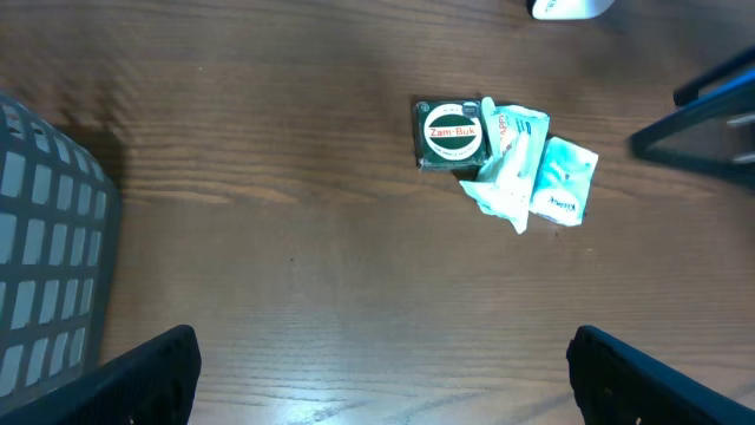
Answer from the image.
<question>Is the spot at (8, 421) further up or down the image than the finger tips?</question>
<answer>down</answer>
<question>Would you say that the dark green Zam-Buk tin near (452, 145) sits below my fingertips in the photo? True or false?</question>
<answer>false</answer>
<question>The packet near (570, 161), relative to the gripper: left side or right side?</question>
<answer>right</answer>
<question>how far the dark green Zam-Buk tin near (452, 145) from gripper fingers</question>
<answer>11 inches</answer>
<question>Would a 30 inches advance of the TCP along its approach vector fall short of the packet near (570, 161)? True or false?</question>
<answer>false</answer>
